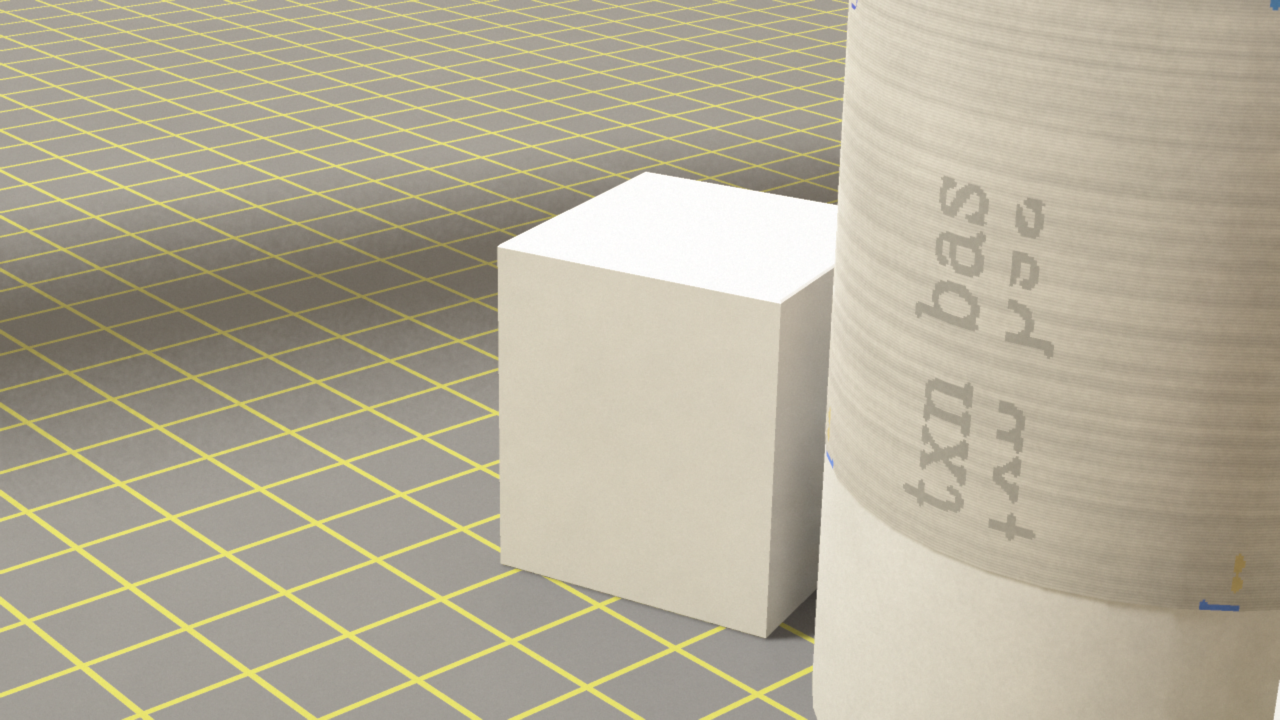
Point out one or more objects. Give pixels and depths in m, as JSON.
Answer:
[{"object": "block", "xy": [669, 398], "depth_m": 0.310}]

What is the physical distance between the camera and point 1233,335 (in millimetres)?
230

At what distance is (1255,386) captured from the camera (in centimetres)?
23.2

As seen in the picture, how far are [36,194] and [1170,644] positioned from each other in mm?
359

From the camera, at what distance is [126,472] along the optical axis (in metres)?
0.368

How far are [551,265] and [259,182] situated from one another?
239 mm

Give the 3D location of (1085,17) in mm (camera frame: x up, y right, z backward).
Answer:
(37, 48, -223)

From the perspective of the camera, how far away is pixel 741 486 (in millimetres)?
308

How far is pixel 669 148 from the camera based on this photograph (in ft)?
1.871

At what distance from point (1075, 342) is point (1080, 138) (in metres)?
0.024

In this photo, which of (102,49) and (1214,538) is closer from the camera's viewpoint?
(1214,538)

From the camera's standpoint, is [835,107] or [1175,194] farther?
[835,107]

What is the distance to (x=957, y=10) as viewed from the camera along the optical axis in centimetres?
23.3

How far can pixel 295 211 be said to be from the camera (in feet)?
1.678

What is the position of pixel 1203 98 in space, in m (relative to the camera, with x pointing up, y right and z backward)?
(0.028, 0.061, -0.221)

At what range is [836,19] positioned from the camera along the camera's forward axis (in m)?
0.729

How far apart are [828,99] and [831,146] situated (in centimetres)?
5.3
